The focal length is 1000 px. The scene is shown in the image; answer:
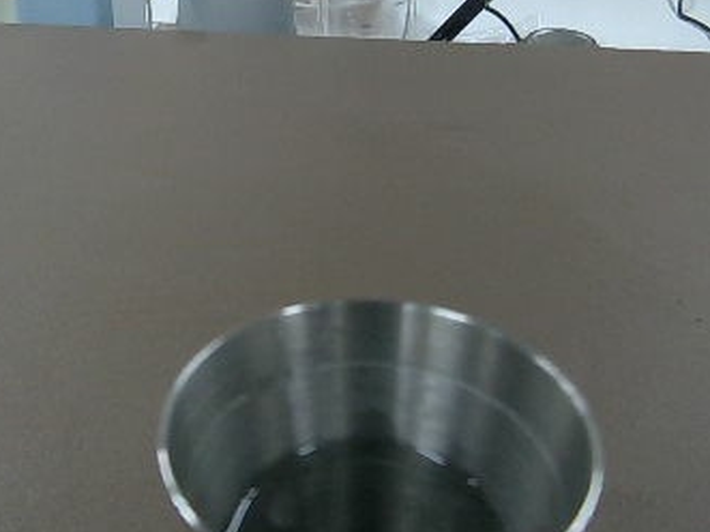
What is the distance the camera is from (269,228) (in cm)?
36.8

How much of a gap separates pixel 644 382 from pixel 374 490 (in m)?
0.19

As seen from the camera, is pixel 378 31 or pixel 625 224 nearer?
pixel 625 224

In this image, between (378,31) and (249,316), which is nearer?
(249,316)

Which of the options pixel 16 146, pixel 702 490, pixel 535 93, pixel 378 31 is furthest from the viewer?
pixel 378 31

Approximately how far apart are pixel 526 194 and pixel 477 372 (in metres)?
0.27

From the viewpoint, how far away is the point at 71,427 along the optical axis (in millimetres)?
275

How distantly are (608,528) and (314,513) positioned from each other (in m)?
0.14

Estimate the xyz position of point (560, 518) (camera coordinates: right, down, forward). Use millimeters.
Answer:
(23, 29, 119)

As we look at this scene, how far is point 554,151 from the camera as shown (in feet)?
1.41

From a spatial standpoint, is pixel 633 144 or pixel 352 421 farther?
pixel 633 144

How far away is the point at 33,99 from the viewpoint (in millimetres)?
455

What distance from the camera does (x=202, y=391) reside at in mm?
121

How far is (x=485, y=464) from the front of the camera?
0.434 feet

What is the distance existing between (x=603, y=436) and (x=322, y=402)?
168mm

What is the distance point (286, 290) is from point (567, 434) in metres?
0.22

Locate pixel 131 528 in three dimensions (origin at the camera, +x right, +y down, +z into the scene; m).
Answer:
(-0.055, 0.064, 0.247)

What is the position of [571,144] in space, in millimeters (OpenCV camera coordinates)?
(93, -53, 435)

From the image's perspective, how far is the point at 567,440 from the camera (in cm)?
12.0

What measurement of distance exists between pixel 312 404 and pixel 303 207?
0.25 m

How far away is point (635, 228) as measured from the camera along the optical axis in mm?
378

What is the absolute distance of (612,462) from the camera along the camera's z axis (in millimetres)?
275

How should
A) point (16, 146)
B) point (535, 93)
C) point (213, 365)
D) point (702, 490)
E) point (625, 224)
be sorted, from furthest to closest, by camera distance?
point (535, 93) > point (16, 146) > point (625, 224) > point (702, 490) > point (213, 365)
